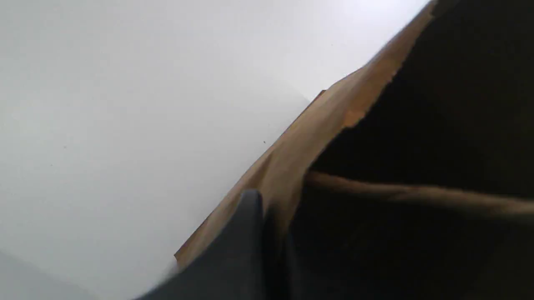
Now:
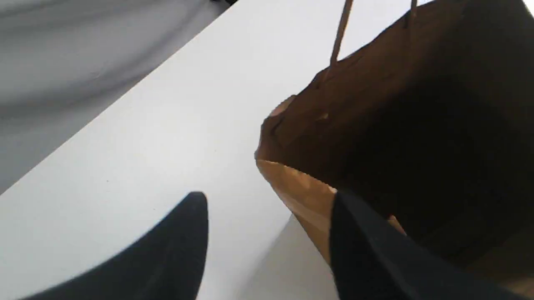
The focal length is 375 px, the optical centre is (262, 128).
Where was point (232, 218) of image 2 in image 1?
[97, 241]
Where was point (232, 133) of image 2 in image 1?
[92, 121]
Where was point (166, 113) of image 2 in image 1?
out of view
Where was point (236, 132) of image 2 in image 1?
[98, 119]
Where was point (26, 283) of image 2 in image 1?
out of view
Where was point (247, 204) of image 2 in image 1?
[119, 220]
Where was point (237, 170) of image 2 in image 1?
[102, 173]
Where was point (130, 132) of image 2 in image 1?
out of view
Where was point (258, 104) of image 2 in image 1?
[129, 79]
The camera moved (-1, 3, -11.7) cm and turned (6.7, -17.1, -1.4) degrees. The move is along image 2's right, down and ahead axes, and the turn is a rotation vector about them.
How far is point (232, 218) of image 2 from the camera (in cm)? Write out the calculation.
Same point in image 1: (97, 241)
Lens distortion: small
Without the rotation = (97, 241) rotated by (-6.7, 17.1, 1.4) degrees = (211, 277)
Parallax in y = 277 − 218 = 59 px
Pixels from centre = 277 − 128 = 149 px
Depth = (focal length × move down − pixels from centre × move ahead) / parallax = (375 × 3 − 149 × (-11.7)) / 59 = (1125 − (-1743.3)) / 59 = 2868.3 / 59 = 48.6 cm
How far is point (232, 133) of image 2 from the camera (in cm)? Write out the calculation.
Same point in image 1: (92, 121)
Lens distortion: small
Without the rotation = (92, 121) rotated by (-6.7, 17.1, 1.4) degrees = (213, 162)
Parallax in y = 162 − 133 = 29 px
Pixels from centre = 162 − 128 = 34 px
Depth = (focal length × move down − pixels from centre × move ahead) / parallax = (375 × 3 − 34 × (-11.7)) / 29 = (1125 − (-397.8)) / 29 = 1522.8 / 29 = 52.5 cm
